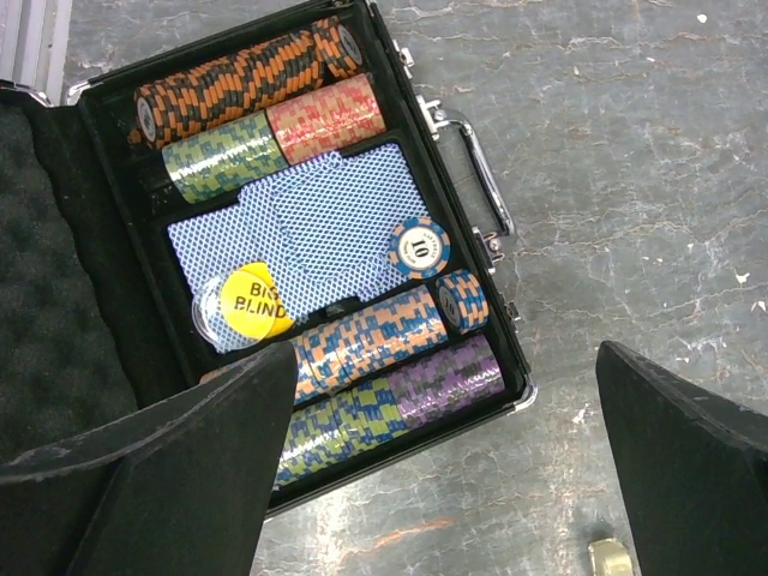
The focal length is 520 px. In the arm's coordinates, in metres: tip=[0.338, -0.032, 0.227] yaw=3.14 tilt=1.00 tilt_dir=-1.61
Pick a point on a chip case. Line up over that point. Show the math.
Chip case: at (9, 300)
Where the gripper would land: (432, 352)
Gap right in the picture ≈ -0.225 m
Gap up in the picture ≈ 0.029 m
Picture right, in the arm's axes = (cos(yaw), sin(yaw)) = (cos(3.14), sin(3.14)) = (-1.000, 0.002)
Picture up, in the arm's axes = (-sin(yaw), cos(yaw)) = (-0.002, -1.000)
Move = gap right · picture right + gap up · picture up = -0.225 · (-1.000, 0.002) + 0.029 · (-0.002, -1.000) = (0.225, -0.029) m
Goal = tip + move = (0.338, -0.032) + (0.225, -0.029) = (0.563, -0.061) m
Length of the move = √(0.225² + (-0.029)²) = 0.227 m
Lined up already (within 0.02 m)? 0.227 ≥ 0.02, so no
